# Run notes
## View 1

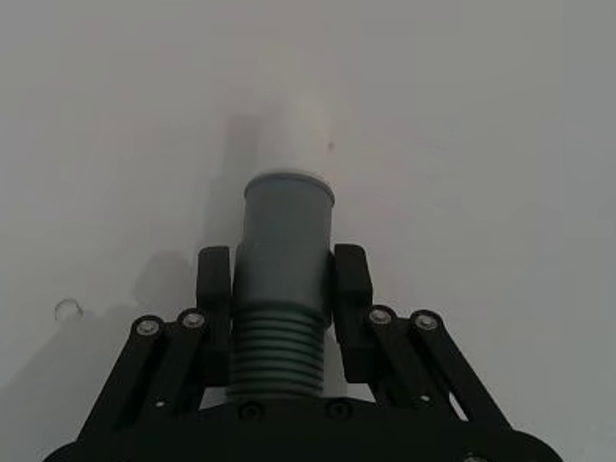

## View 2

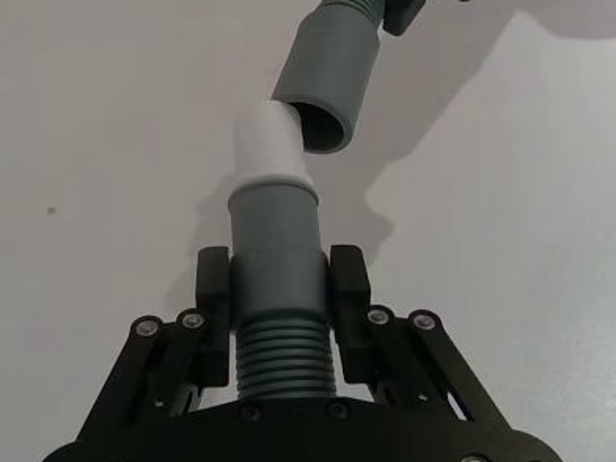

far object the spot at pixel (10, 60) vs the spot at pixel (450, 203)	the spot at pixel (10, 60)
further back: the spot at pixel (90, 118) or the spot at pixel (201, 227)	the spot at pixel (90, 118)
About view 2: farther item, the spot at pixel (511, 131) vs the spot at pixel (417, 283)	the spot at pixel (511, 131)
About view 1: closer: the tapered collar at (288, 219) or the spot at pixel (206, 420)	the spot at pixel (206, 420)
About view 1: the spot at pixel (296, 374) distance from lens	149 mm
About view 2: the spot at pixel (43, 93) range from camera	390 mm
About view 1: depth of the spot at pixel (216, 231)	198 mm
